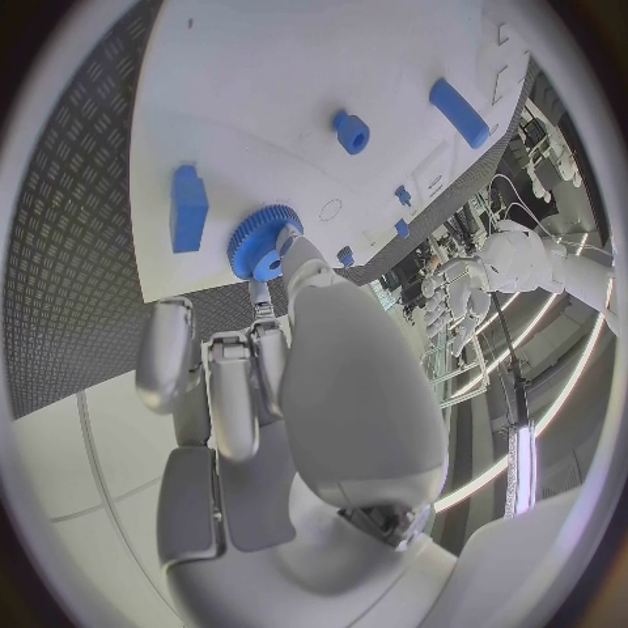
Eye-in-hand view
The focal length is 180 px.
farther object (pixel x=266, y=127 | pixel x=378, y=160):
pixel x=378, y=160
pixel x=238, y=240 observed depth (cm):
10.4
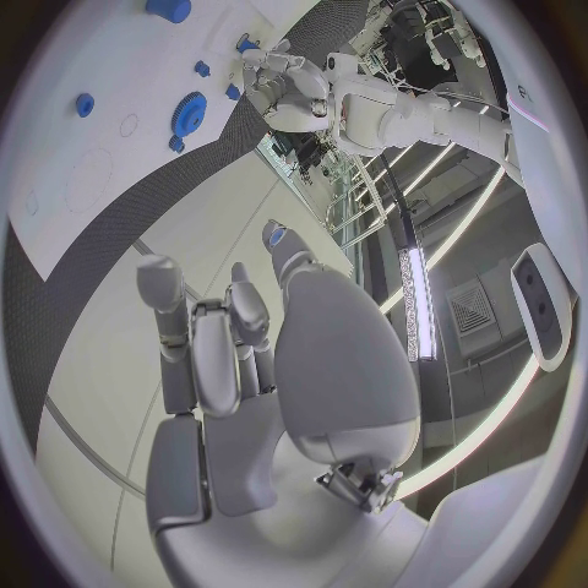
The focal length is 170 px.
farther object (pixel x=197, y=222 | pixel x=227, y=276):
pixel x=227, y=276
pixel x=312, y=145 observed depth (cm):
159.6
